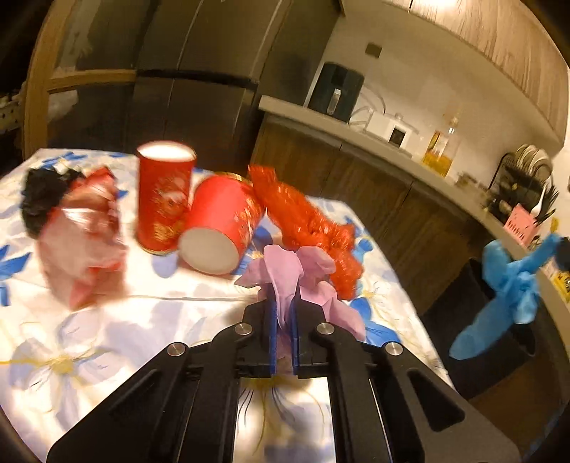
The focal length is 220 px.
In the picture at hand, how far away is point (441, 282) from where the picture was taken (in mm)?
774

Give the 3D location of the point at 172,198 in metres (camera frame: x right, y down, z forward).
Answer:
(-0.090, -0.028, 0.161)

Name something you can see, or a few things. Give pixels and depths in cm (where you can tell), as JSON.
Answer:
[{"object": "red mesh net", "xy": [303, 221]}, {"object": "floral tablecloth", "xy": [107, 338]}, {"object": "upright red paper cup", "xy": [164, 199], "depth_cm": 15.6}, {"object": "crumpled pink tissue", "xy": [314, 271]}, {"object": "crumpled red-and-white wrapper", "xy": [86, 242]}]

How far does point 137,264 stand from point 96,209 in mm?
76

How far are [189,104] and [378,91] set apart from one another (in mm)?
995

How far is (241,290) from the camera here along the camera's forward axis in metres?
0.177

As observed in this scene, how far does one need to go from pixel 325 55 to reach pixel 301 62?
33.3cm

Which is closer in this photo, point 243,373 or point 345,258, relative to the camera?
point 243,373

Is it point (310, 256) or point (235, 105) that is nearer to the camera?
point (310, 256)

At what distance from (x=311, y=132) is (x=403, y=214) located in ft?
1.492

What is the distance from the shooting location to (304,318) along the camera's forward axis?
0.083 meters

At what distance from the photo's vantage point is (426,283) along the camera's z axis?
81.0 centimetres

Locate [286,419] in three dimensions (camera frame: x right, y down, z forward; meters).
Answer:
(0.002, 0.117, 0.102)

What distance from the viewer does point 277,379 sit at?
0.404 ft

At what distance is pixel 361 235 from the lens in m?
0.381

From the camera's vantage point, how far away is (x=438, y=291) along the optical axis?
800 mm

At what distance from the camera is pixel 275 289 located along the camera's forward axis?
9.8 cm

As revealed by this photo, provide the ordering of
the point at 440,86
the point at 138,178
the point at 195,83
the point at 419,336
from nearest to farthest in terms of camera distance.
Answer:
the point at 138,178 → the point at 419,336 → the point at 195,83 → the point at 440,86
